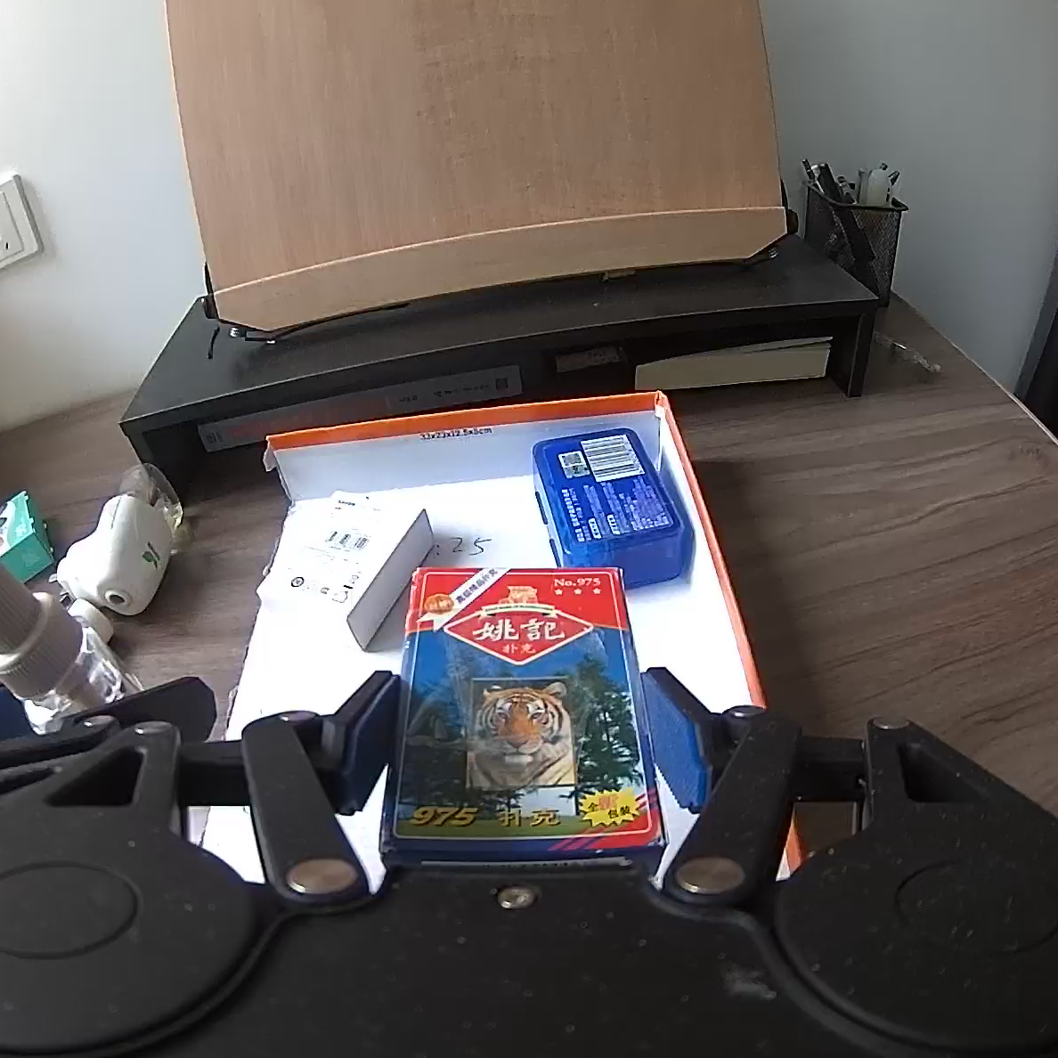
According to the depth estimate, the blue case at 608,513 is 12.2 inches from the camera.
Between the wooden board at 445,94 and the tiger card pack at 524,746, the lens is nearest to the tiger card pack.
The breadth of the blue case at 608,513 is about 2.5 inches.
